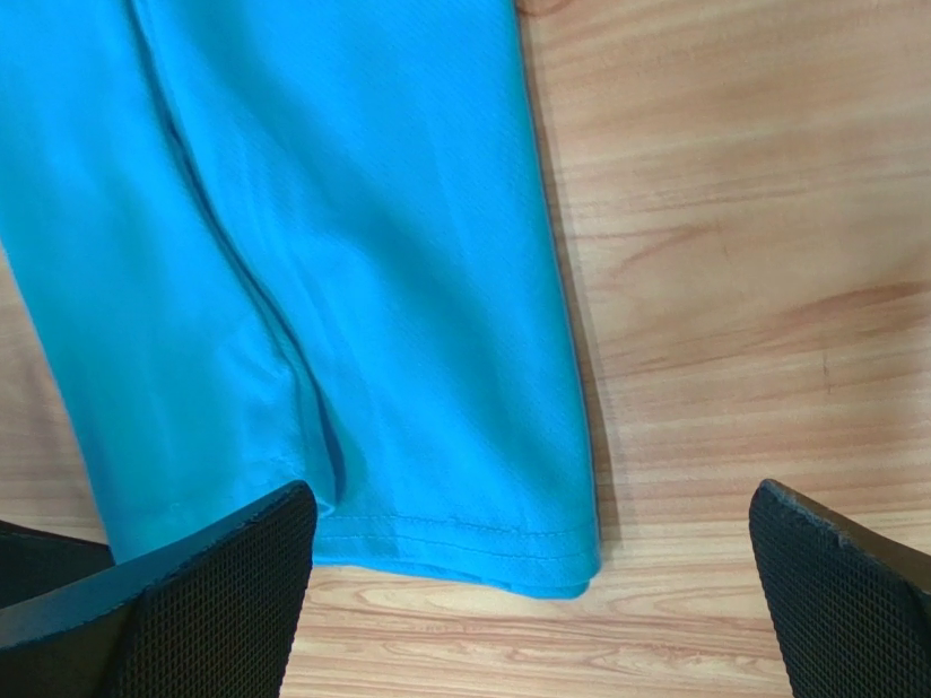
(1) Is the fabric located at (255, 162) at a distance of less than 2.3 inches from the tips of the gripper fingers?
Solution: no
